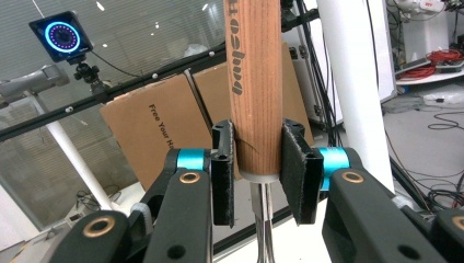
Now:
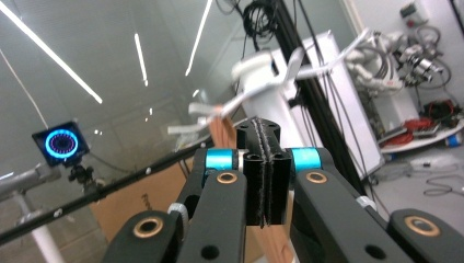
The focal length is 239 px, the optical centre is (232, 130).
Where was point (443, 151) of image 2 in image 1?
[462, 88]
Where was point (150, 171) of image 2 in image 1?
[157, 76]
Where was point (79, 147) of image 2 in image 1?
[81, 43]
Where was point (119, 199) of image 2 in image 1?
[128, 108]
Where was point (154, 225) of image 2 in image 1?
on the gripper
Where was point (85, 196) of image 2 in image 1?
[94, 96]
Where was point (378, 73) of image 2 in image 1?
out of view
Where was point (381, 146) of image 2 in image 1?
[397, 77]
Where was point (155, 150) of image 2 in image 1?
[162, 63]
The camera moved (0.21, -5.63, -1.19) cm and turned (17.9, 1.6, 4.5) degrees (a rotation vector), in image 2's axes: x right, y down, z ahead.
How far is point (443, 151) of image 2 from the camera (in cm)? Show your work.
In image 1: (462, 88)
Lens distortion: small
Without the rotation = (462, 88) rotated by (-17.9, -1.6, -4.5) degrees = (445, 146)
Shift in y = 146 - 151 = -5 px, too small to triangulate
Estimated depth ≈ 206.5 cm
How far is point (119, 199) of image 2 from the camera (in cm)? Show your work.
In image 1: (128, 108)
Lens distortion: small
Without the rotation = (128, 108) rotated by (-17.9, -1.6, -4.5) degrees = (119, 193)
Shift in y = 193 - 199 = -6 px, too small to triangulate
Estimated depth ≈ 157.1 cm
